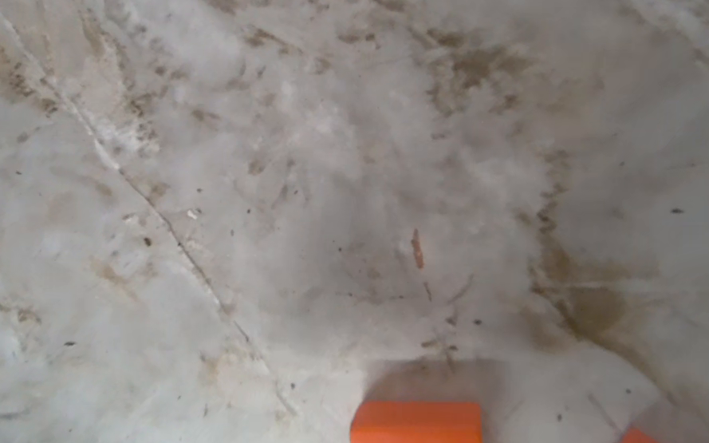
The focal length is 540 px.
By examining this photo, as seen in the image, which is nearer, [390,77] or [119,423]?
[390,77]

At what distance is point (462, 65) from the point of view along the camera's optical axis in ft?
0.429

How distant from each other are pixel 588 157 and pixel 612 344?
4.1cm

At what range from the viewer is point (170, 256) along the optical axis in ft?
0.489

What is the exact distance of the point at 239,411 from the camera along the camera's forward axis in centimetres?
14.7

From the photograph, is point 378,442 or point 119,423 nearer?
point 378,442

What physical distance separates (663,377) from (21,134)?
182 mm

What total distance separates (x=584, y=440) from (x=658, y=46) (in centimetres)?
8.7

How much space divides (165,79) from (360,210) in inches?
2.56

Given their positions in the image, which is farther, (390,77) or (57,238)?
(57,238)

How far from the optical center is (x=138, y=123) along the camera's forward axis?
0.149m

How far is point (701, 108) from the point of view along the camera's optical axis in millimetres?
121

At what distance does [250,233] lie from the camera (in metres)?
0.144

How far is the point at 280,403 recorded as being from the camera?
5.71 inches

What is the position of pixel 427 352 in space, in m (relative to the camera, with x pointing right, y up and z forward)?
(0.018, -0.030, 0.137)

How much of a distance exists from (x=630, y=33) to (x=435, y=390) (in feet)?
0.301

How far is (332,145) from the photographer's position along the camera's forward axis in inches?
5.44

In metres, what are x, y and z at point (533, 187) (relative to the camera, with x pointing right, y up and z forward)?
(0.043, 0.008, 0.129)

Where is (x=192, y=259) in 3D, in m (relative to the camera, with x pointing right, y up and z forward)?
(-0.045, -0.009, 0.148)

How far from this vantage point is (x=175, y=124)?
0.480 feet

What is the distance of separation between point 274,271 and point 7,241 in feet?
0.279
